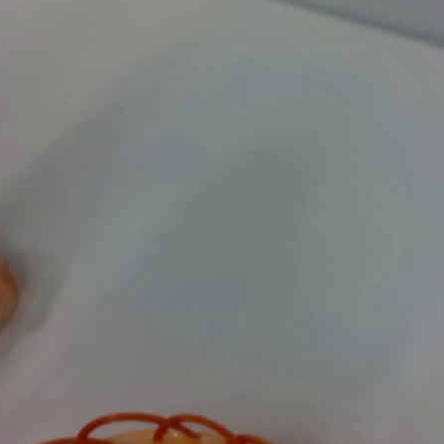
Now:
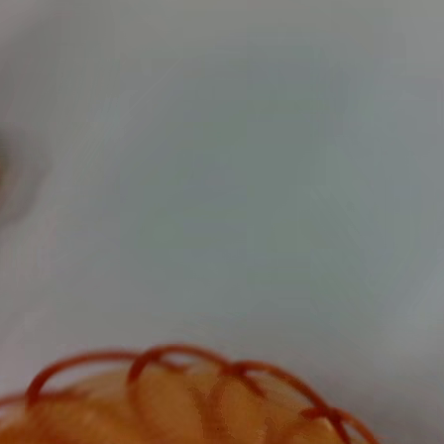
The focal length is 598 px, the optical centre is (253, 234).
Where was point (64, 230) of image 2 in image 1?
[73, 338]
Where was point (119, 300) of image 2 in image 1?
[119, 400]
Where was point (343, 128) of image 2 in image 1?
[306, 244]
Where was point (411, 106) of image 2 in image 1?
[362, 224]
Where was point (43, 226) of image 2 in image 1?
[54, 335]
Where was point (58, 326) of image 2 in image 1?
[67, 425]
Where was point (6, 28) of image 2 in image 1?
[25, 163]
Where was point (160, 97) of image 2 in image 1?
[154, 220]
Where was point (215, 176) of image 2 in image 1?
[200, 288]
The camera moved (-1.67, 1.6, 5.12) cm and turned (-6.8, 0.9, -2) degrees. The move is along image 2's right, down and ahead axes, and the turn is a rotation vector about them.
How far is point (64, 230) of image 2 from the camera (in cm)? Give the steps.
In image 1: (73, 338)
Lens distortion: small
Without the rotation = (73, 338) rotated by (6.8, -0.9, 2) degrees = (63, 260)
Parallax in y = 260 - 230 = 30 px
Pixels from centre = 260 - 234 = 26 px
Depth = (focal length × move down - pixels from centre × move ahead) / parallax = (598 × 1.6 - 26 × 5.12) / 30 = (956.8 - 133.12) / 30 = 823.68 / 30 = 27.5 cm
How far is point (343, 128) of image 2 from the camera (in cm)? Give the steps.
In image 1: (306, 244)
Lens distortion: small
Without the rotation = (306, 244) rotated by (6.8, -0.9, 2) degrees = (298, 175)
Parallax in y = 175 - 128 = 47 px
Pixels from centre = 175 - 234 = -59 px
Depth = (focal length × move down - pixels from centre × move ahead) / parallax = (598 × 1.6 - (-59) × 5.12) / 47 = (956.8 - (-302.08)) / 47 = 1258.88 / 47 = 26.8 cm
